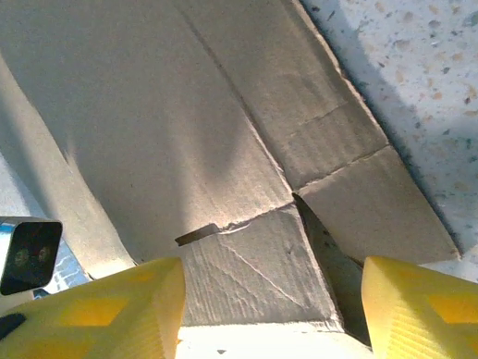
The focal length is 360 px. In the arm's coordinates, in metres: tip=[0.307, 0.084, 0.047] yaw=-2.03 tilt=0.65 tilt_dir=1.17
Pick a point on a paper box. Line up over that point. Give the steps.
Paper box: pixel (155, 81)
Where the gripper would land: (342, 200)
Error right in the picture ~ -0.091 m
Error up in the picture ~ 0.023 m
Picture right, in the arm's axes = (cos(yaw), sin(yaw)) = (cos(-2.03), sin(-2.03)) = (-0.443, -0.896)
Picture up, in the arm's axes = (-sin(yaw), cos(yaw)) = (0.896, -0.443)
Move = error right * picture right + error up * picture up = -0.091 * (-0.443, -0.896) + 0.023 * (0.896, -0.443) = (0.061, 0.071) m
Goal = tip + move = (0.307, 0.084) + (0.061, 0.071) = (0.368, 0.155) m
Distance to move = sqrt(0.061**2 + 0.071**2) = 0.094 m
Lined up before moving (within 0.02 m)? 0.094 >= 0.02, so no
